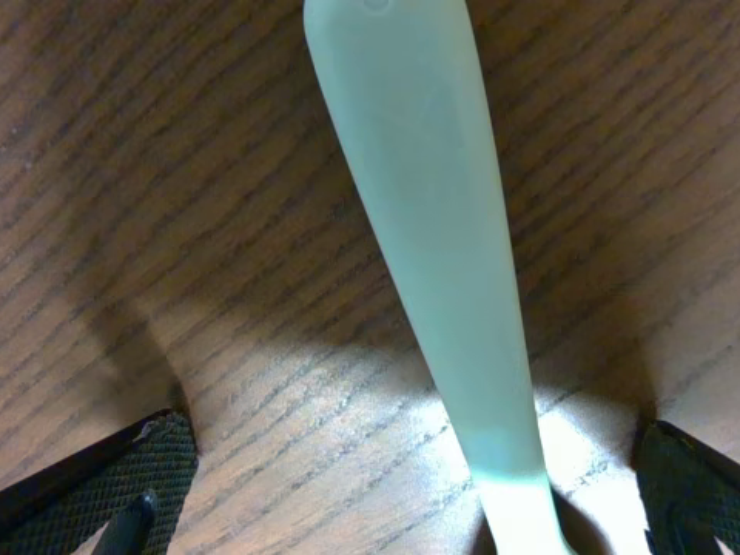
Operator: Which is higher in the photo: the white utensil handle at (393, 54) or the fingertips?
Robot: the white utensil handle at (393, 54)
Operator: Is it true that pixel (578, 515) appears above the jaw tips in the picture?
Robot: no
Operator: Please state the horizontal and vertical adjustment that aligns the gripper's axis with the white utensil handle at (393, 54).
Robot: left by 0.2 cm, up by 7.0 cm
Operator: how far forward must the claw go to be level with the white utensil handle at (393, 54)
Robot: ~0.6 cm
